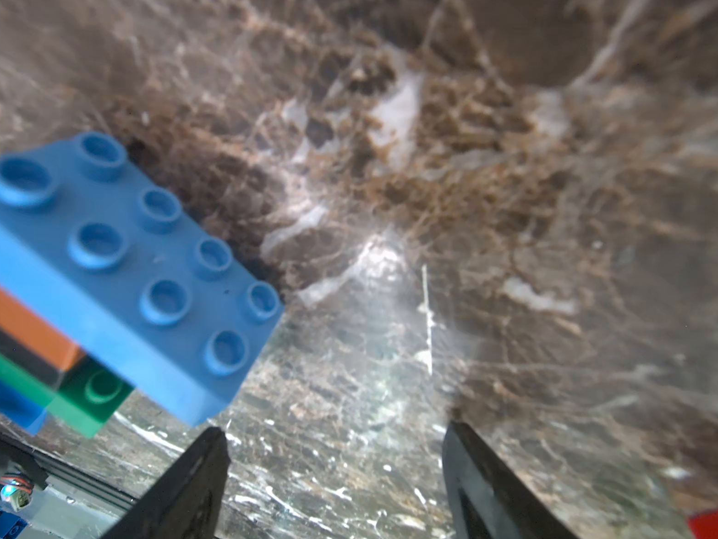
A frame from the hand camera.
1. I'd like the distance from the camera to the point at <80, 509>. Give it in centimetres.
34.9 centimetres
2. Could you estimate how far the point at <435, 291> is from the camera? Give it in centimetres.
7.7 centimetres
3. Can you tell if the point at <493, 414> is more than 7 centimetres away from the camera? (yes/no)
yes
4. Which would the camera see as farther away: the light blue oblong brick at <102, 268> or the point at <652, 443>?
the point at <652, 443>
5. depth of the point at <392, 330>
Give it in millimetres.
86 millimetres
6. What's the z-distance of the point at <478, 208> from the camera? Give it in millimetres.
64 millimetres
